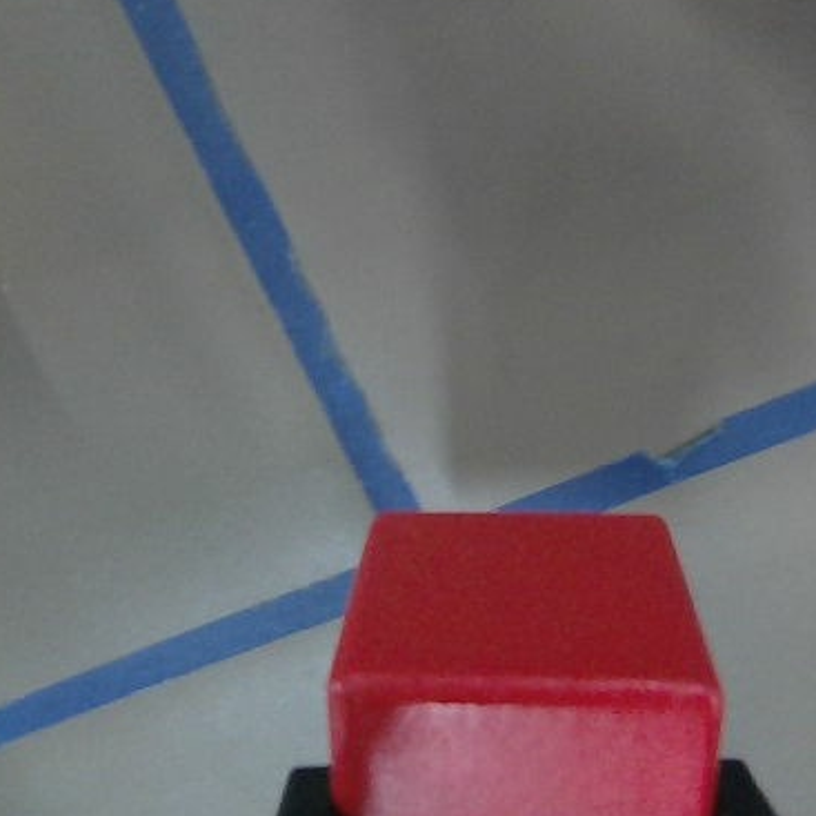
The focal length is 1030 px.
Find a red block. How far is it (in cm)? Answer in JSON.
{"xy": [525, 692], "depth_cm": 12.7}
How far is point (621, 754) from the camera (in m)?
0.128
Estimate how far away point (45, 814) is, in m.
0.263
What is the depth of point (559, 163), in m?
0.198
